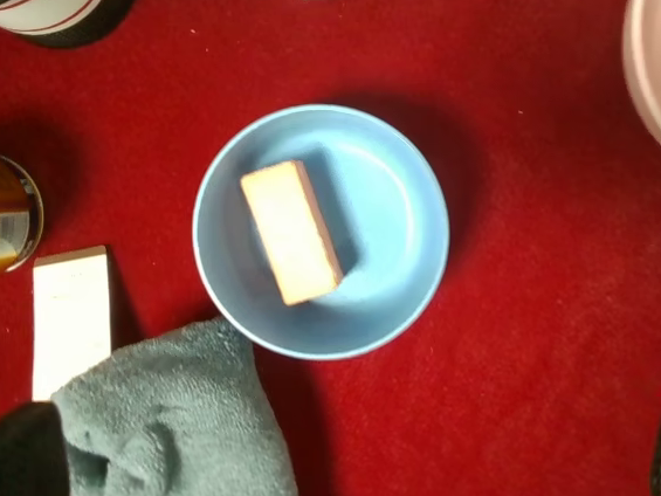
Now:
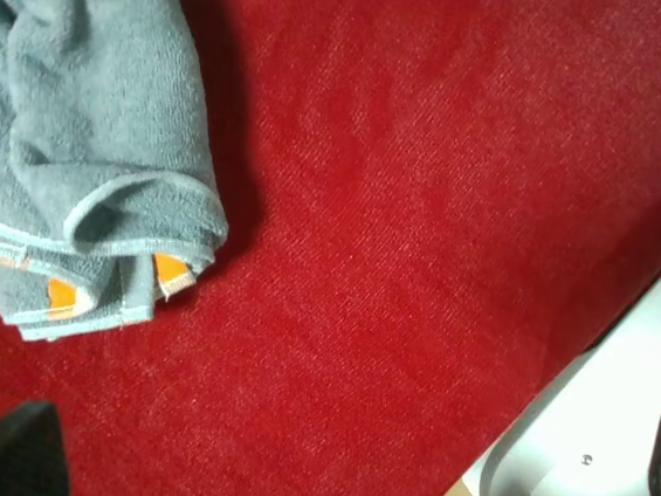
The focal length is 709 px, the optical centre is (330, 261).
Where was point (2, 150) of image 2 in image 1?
out of view
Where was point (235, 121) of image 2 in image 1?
[320, 458]
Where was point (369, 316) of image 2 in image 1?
out of view
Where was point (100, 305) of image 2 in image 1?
out of view
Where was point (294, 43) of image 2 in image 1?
[374, 378]
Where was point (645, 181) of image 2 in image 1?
out of view
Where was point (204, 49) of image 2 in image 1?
[282, 389]
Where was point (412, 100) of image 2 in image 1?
[502, 427]
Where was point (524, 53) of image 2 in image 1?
[618, 375]
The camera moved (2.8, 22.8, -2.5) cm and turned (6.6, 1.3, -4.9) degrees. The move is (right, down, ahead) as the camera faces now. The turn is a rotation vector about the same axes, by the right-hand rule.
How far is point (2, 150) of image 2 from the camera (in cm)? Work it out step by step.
Match in image 1: out of view, so can't triangulate
Estimated depth ~ 32.7 cm
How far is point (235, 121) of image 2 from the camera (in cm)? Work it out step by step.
Match in image 1: (320, 458)
Lens distortion: small
With the camera's turn undone = (320, 458) rotated by (-6.6, -1.3, 4.9) degrees = (282, 547)
Parallax in y = 547 - 121 = 426 px
Pixels from centre = 547 - 261 = 286 px
Depth = (focal length * move down - pixels from centre * move ahead) / parallax = (709 * 22.8 - 286 * (-2.5)) / 426 = (16165.2 - (-715)) / 426 = 16880.2 / 426 = 39.6 cm
